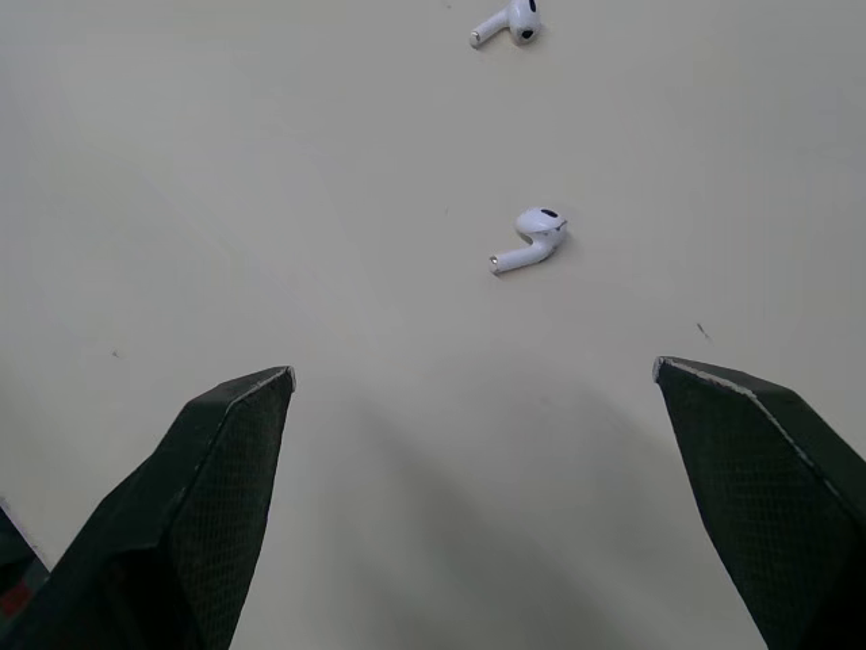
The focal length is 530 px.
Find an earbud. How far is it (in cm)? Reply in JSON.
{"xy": [539, 224], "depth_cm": 18.2}
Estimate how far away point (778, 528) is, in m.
0.067
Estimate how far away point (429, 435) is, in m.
0.156
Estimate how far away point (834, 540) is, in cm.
5.9
